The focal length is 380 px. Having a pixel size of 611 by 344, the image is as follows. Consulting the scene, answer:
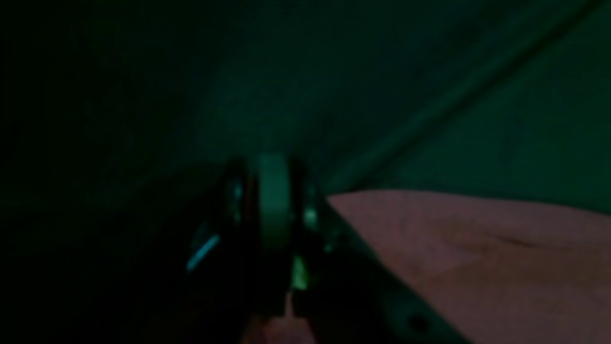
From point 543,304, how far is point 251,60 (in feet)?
0.636

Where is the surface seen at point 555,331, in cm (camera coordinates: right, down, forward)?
(13.4, 8.6, 21.3)

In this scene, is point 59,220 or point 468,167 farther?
point 468,167

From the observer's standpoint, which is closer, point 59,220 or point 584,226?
point 59,220

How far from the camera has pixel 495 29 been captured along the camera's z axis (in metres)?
0.186

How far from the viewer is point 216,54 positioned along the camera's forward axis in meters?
0.125

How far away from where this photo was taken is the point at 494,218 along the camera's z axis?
182mm

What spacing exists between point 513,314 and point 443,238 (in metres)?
0.069

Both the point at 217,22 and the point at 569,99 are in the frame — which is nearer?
the point at 217,22

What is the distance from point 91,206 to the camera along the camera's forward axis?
10.6 centimetres

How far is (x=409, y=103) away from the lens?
16.1 centimetres

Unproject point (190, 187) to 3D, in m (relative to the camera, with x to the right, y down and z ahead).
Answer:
(-0.037, 0.005, 0.119)

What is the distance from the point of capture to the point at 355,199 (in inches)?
5.74

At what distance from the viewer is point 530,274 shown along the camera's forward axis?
0.656 feet

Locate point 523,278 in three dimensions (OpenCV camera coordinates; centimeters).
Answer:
(10.8, 5.4, 19.8)

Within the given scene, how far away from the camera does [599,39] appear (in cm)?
23.1

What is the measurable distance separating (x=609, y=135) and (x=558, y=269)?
0.085 metres

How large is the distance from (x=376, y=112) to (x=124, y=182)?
96 millimetres

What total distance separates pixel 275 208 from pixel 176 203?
4.1 centimetres

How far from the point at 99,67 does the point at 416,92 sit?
0.119 meters

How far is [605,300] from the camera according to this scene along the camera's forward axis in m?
0.235
